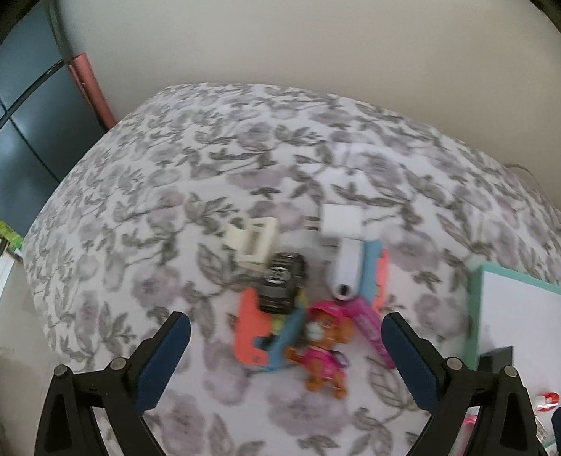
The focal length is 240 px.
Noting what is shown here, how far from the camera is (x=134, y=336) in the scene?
0.208 metres

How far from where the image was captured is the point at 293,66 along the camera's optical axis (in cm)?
44.3

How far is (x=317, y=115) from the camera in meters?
0.384

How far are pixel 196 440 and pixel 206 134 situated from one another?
0.453 meters

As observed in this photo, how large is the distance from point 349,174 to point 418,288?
162 mm

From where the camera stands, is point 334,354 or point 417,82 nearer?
point 334,354

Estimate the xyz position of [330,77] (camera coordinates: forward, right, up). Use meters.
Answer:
(0.421, 0.105, 0.325)

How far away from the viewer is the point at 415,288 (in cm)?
20.7

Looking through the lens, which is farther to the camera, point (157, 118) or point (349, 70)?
point (157, 118)

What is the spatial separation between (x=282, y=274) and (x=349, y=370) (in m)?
0.108

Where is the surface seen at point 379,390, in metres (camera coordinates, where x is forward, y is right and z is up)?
(0.159, 0.090, -0.144)

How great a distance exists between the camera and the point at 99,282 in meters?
0.251

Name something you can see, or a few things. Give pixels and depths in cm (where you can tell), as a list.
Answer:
- pink tube [365, 327]: 16.7 cm
- cream clip [253, 238]: 23.3 cm
- toy dog [323, 352]: 16.5 cm
- black toy car [283, 282]: 18.1 cm
- white charger [341, 219]: 23.1 cm
- dark cabinet [15, 146]

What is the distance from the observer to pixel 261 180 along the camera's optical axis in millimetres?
292

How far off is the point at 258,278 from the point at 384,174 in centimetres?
21.0

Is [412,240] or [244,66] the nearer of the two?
[412,240]

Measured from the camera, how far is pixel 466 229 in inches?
9.15

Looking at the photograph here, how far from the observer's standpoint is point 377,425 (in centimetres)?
14.0
